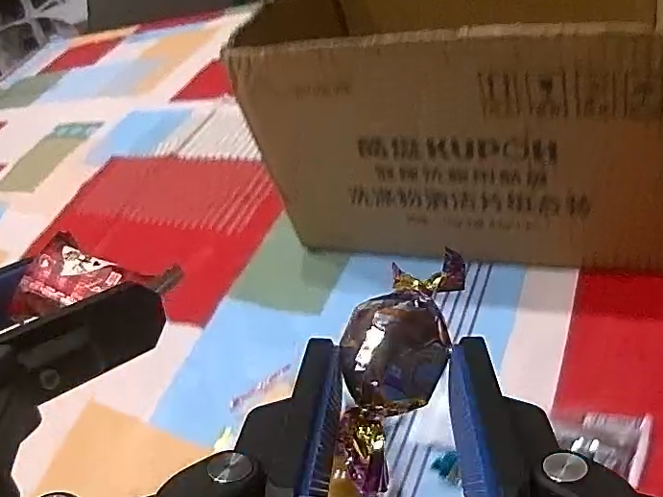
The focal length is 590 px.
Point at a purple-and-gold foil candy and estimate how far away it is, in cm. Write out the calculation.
Position in the image: (393, 346)
Edge pixels: (338, 342), (434, 387)
Size in pixels = sqrt((434 - 338)**2 + (387 - 342)**2) = 106 px
Actual size ~ 2.2 cm
Depth = focal length * actual size / size in pixels = 590 * 2.2 / 106 = 12.2 cm
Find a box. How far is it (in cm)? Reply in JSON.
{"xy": [484, 95], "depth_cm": 26.1}
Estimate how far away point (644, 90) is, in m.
0.233
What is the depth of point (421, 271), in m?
0.352
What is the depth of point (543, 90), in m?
0.250
